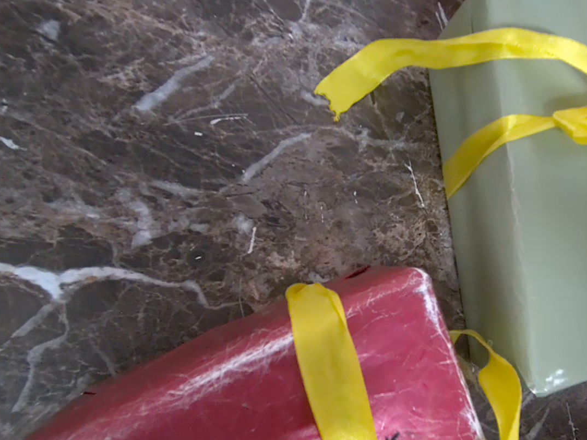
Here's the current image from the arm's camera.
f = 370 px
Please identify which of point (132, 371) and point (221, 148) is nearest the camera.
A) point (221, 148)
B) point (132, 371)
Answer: B
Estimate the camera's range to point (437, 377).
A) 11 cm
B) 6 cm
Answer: A
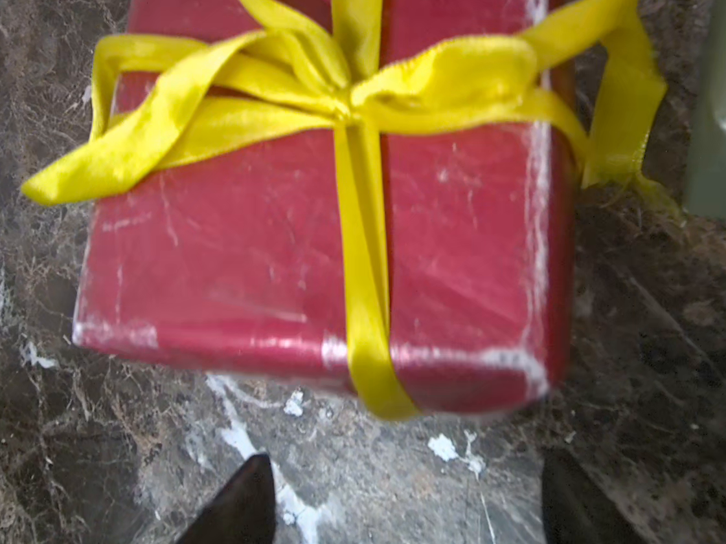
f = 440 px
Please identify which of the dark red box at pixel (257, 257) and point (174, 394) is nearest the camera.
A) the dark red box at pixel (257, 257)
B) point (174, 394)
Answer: A
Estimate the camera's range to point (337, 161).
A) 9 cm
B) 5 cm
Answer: A
